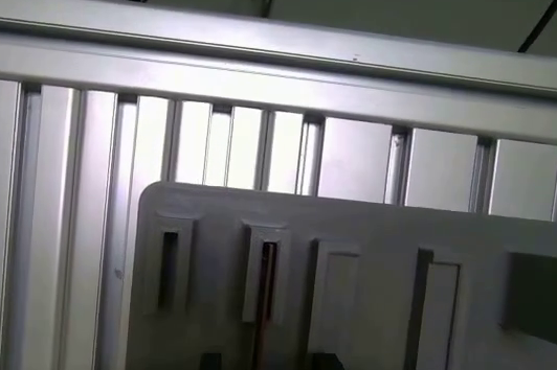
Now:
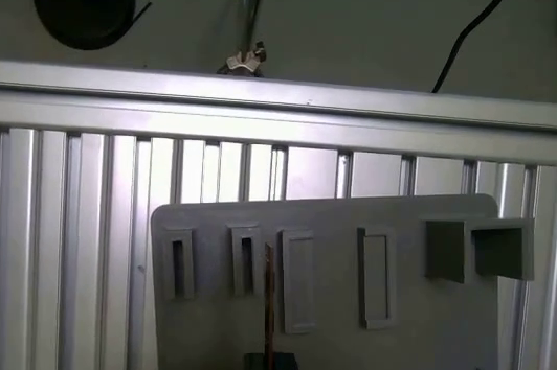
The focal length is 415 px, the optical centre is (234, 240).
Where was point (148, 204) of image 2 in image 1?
[130, 186]
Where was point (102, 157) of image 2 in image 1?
[69, 118]
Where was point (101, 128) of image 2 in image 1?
[70, 79]
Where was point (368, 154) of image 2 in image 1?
[432, 132]
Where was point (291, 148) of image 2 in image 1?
[329, 120]
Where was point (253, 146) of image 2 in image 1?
[278, 115]
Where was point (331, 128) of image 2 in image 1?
[385, 94]
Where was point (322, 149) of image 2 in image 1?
[371, 123]
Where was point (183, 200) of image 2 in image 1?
[180, 181]
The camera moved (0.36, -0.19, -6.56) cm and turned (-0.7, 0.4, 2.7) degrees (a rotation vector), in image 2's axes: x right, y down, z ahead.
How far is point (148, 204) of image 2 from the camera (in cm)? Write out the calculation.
Match in image 1: (130, 186)
Lens distortion: small
With the camera's turn undone = (130, 186) rotated by (0.7, -0.4, -2.7) degrees = (124, 186)
Shift in x = 124 − 148 = -24 px
Pixels from centre = 124 − 234 = -110 px
Depth = (focal length × move right − pixels from centre × move ahead) / shift = (415 × 0.36 − (-110) × (-6.56)) / (-24) = (149.4 − 721.6) / (-24) = -572.2 / (-24) = 23.8 cm
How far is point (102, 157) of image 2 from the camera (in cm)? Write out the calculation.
Match in image 1: (69, 118)
Lens distortion: small
With the camera's turn undone = (69, 118) rotated by (0.7, -0.4, -2.7) degrees = (59, 120)
Shift in x = 59 − 102 = -43 px
Pixels from centre = 59 − 234 = -175 px
Depth = (focal length × move right − pixels from centre × move ahead) / shift = (415 × 0.36 − (-175) × (-6.56)) / (-43) = (149.4 − 1148) / (-43) = -998.6 / (-43) = 23.2 cm
